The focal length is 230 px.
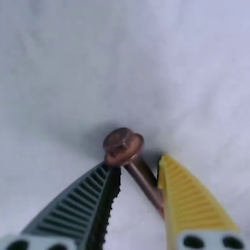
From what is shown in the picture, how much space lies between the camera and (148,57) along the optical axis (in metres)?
0.108

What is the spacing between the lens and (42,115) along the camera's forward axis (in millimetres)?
119

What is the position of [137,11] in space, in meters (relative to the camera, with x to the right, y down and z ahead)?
(0.005, -0.049, 0.101)

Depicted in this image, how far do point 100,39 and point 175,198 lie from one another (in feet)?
0.247

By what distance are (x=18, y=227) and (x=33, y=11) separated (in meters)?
0.123

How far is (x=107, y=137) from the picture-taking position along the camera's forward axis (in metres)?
0.121

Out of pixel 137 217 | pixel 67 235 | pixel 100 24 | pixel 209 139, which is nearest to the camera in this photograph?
pixel 67 235

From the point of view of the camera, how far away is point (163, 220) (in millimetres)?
145

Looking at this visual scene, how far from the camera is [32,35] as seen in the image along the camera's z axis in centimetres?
10.5

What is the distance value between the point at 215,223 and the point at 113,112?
67 millimetres

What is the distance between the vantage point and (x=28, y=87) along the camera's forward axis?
114mm

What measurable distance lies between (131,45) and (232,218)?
4.69 inches

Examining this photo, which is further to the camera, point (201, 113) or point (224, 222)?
point (201, 113)

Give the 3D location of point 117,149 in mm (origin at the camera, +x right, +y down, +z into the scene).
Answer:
(-3, 11, 110)

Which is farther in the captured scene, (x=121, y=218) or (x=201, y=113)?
(x=121, y=218)

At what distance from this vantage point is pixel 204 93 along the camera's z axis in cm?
11.4

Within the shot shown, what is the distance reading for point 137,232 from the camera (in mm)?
149
